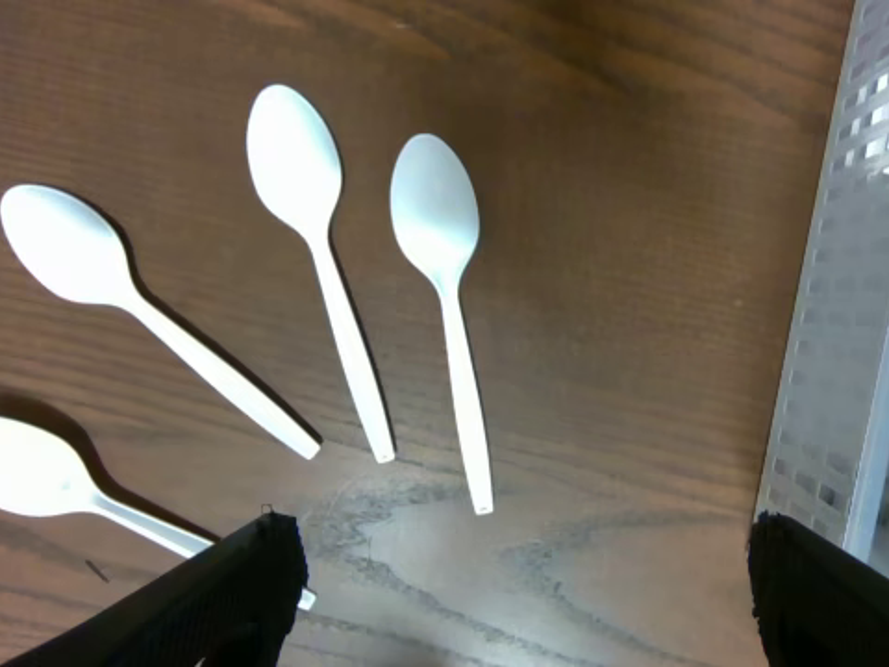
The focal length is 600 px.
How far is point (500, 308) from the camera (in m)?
0.271
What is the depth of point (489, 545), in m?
0.276
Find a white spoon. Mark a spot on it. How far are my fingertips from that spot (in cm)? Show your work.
Where the fingertips would meet: at (513, 548), depth ≈ 9.5 cm
White spoon: at (295, 163), depth ≈ 25.9 cm
Ahead = object depth − fingertip depth = 25.9 − 9.5 = 16.4 cm
Right of the fingertips ≈ -9.6 cm
Down from the fingertips ≈ -10.8 cm
Total distance = √(ahead² + right² + down²) = √(16.4² + (-9.6)² + (-10.8)²) = 21.9 cm
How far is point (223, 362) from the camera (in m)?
0.262
